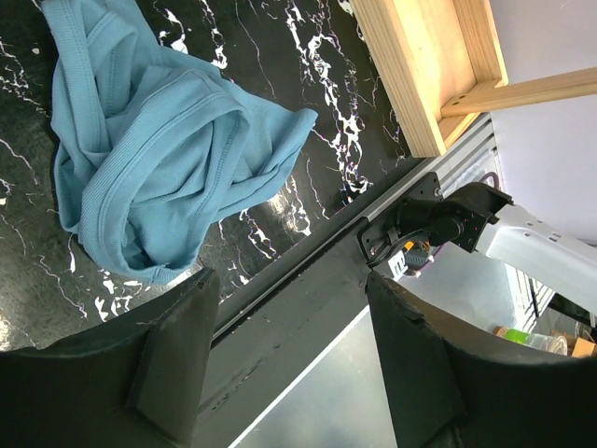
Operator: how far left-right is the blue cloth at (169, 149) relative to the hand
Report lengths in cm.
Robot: left by 10.8
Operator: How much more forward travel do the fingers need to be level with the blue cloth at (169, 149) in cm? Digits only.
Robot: 16.2
